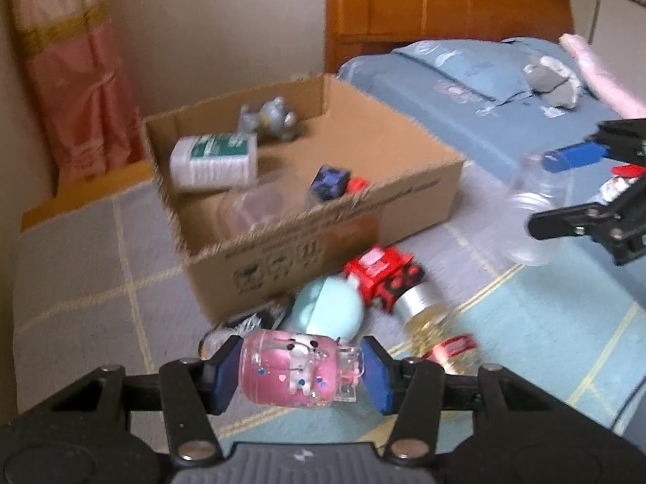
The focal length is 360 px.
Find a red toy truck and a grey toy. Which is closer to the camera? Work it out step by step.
Red toy truck: pixel (381, 274), depth ≈ 27.3 cm
Grey toy: pixel (276, 121), depth ≈ 40.1 cm
Depths: 27.3 < 40.1
Answer: red toy truck
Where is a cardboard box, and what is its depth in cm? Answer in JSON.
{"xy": [413, 173], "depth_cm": 27.1}
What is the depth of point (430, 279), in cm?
30.6
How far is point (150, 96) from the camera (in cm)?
103.4
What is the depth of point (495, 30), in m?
1.224
